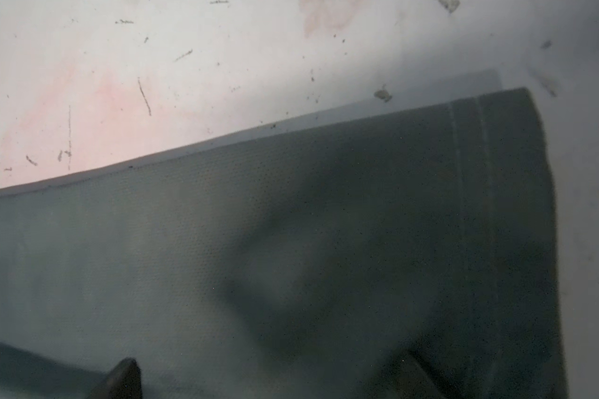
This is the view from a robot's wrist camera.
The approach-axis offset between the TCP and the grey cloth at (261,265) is 2.8 cm.
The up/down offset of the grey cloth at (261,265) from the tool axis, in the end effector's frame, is 1.3 cm up.
